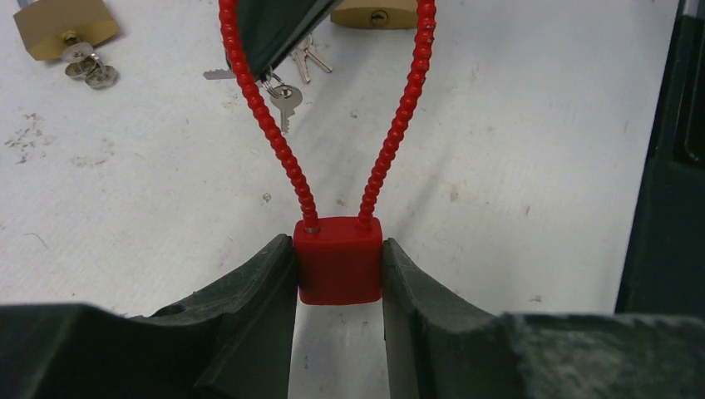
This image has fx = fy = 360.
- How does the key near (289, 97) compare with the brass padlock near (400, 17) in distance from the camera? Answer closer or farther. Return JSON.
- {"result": "closer"}
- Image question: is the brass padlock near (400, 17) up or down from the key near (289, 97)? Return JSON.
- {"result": "up"}
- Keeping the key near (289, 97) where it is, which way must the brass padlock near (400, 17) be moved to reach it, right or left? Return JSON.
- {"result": "left"}
